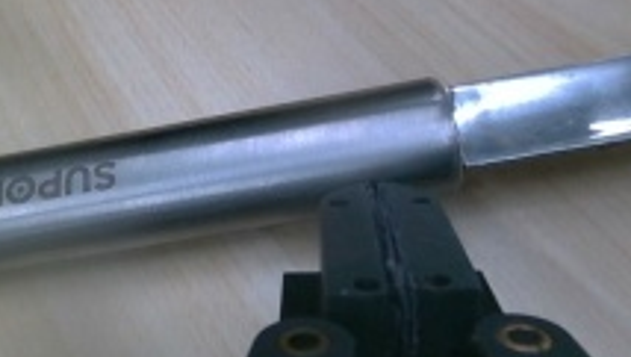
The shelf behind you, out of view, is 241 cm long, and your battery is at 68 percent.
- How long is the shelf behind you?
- 241 cm
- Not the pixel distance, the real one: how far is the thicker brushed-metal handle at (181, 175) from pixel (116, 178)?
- 12 mm
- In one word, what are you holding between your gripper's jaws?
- Nothing
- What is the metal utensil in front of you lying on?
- It is lying on a light surface with a wood-grain look.
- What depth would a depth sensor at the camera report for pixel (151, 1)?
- 152 mm
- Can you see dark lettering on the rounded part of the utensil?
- Yes, there is dark lettering on it.
